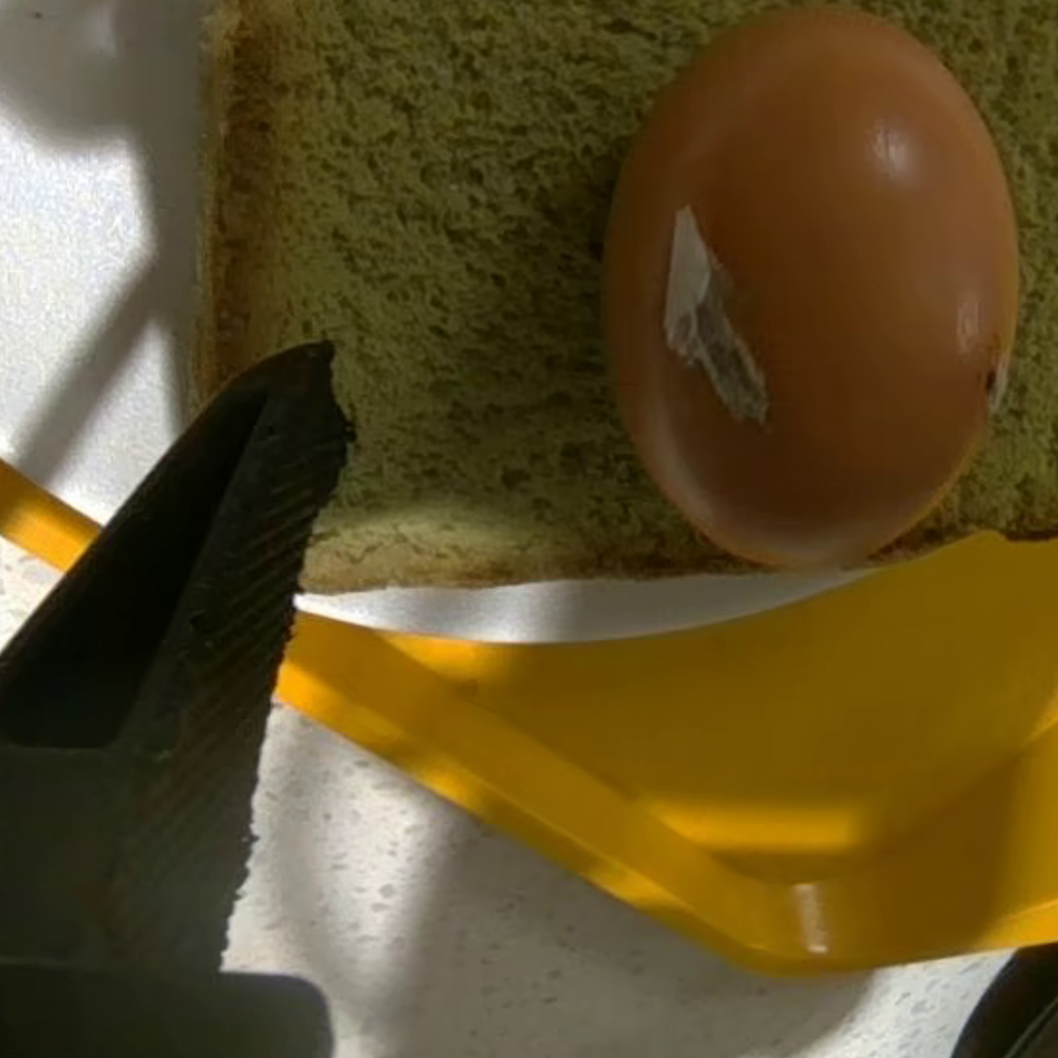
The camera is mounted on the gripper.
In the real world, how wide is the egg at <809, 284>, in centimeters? 3.8 cm
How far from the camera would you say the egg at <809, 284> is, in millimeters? 107 mm
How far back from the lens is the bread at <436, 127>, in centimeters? 12.8 cm
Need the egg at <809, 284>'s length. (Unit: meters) 0.054 m
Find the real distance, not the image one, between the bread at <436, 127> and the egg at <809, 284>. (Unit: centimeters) 4.6 cm
